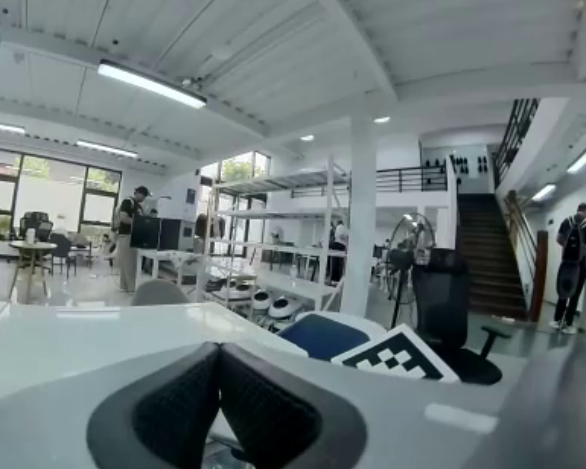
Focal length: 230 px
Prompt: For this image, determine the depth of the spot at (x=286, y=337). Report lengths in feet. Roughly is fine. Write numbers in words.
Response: Three feet.

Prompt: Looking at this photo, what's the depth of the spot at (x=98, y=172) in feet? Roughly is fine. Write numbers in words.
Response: Eleven feet.

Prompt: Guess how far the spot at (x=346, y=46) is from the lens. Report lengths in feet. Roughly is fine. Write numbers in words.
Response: Six feet.

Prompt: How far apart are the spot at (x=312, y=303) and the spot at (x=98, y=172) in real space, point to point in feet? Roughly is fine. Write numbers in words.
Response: Fifteen feet.

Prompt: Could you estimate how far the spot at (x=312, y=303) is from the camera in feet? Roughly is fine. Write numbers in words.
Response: Nine feet.

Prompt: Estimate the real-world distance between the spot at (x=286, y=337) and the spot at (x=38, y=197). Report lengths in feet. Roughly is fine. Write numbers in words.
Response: Sixteen feet.

